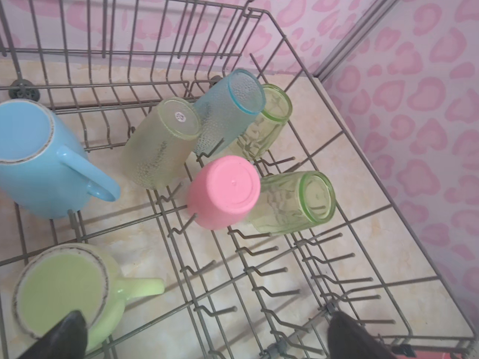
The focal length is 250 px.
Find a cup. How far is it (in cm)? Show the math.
Position in the image: (160, 144)
Endpoints: (135, 182), (189, 104)
Apparent size = sqrt((189 - 135)^2 + (182 - 104)^2) = 95 px
Actual size: about 11.4 cm
Distance from the camera = focal length * actual size / apparent size = 250 * 11.4 / 95 = 30.0 cm
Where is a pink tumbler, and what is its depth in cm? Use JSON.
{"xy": [222, 196], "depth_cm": 25.1}
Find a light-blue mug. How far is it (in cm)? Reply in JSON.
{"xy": [32, 156], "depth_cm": 19.4}
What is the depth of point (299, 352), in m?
0.35
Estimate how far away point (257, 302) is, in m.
0.36
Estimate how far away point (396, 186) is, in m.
0.66
